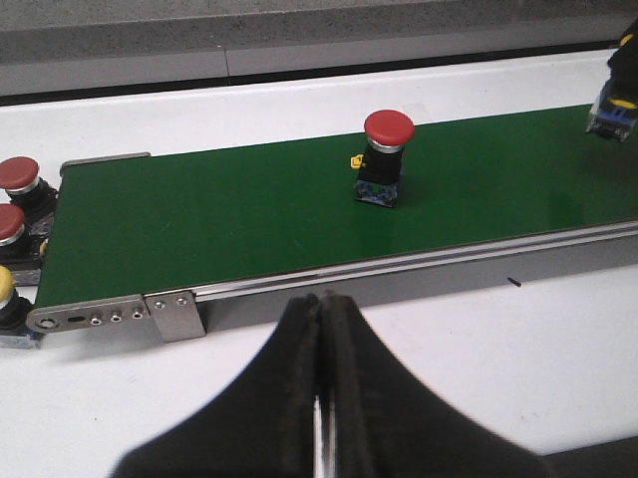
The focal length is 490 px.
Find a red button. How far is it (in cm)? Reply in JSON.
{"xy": [389, 126], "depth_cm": 36.3}
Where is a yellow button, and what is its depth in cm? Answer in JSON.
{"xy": [5, 274], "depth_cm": 35.9}
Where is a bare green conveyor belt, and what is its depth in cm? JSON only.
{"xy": [162, 223], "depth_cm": 39.7}
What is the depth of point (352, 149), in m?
0.46
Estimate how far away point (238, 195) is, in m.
0.42
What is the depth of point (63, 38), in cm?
55.3
